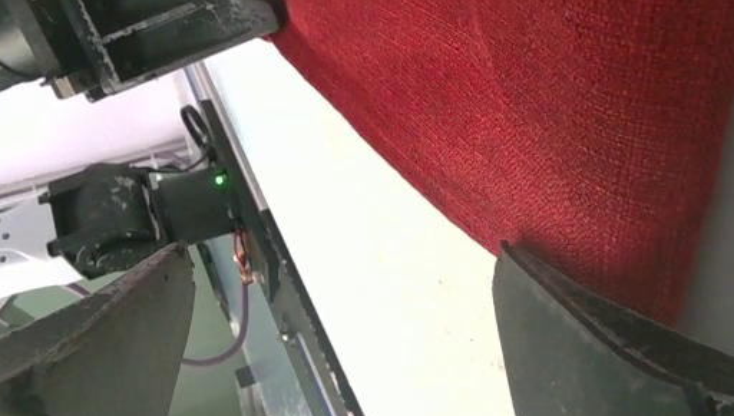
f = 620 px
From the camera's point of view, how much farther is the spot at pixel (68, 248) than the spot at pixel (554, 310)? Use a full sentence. The extra depth of the spot at pixel (68, 248) over the spot at pixel (554, 310) is 35.7 cm.
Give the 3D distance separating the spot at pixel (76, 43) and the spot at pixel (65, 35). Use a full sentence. Measured point to point, the spot at pixel (76, 43) and the spot at pixel (65, 35) are 0.6 cm apart.
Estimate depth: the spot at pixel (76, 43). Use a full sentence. The spot at pixel (76, 43) sits 28.0 cm from the camera.
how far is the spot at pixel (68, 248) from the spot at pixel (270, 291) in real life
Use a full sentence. The vector from the spot at pixel (270, 291) to the spot at pixel (68, 248) has a length of 16.0 cm.
